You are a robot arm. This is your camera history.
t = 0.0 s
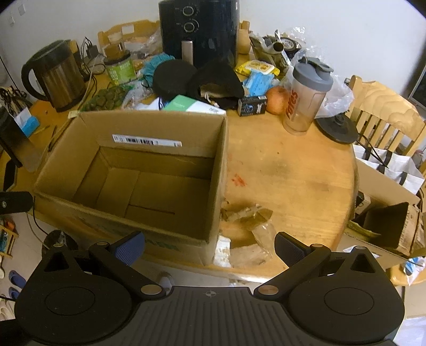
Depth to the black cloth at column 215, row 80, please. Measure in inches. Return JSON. {"value_in": 15.9}
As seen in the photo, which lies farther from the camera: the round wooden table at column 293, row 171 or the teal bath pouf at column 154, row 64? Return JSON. {"value": "teal bath pouf"}
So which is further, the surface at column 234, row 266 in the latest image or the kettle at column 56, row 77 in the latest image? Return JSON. {"value": "kettle at column 56, row 77 in the latest image"}
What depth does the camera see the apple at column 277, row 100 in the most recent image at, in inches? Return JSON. {"value_in": 17.5}
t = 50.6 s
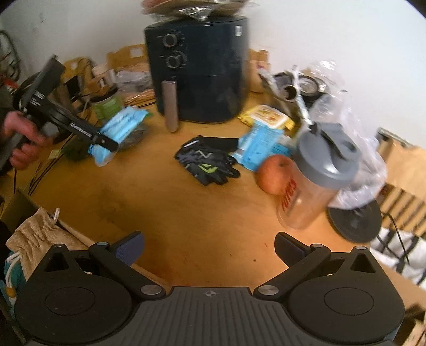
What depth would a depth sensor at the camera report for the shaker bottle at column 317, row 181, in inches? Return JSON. {"value_in": 8.2}
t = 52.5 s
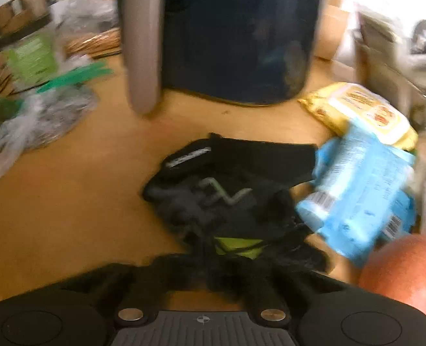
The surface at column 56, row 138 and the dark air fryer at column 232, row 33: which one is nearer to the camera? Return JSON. {"value": "dark air fryer at column 232, row 33"}
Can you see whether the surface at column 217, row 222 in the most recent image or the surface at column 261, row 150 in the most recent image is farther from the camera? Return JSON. {"value": "surface at column 261, row 150 in the most recent image"}
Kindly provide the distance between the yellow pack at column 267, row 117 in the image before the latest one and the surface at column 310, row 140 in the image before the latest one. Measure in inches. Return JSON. {"value_in": 10.8}
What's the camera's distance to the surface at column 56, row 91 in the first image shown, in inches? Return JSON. {"value_in": 18.6}
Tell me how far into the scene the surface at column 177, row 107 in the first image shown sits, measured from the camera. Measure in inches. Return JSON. {"value_in": 16.5}
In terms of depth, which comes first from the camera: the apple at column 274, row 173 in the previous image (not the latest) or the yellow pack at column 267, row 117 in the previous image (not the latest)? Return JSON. {"value": "apple"}
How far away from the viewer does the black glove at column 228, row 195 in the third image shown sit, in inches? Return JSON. {"value_in": 6.8}
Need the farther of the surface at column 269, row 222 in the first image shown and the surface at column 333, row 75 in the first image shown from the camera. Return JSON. {"value": "surface at column 333, row 75 in the first image shown"}
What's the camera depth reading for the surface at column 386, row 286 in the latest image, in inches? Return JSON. {"value_in": 4.3}
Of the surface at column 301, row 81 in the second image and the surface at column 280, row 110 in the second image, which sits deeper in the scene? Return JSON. {"value": "surface at column 280, row 110 in the second image"}
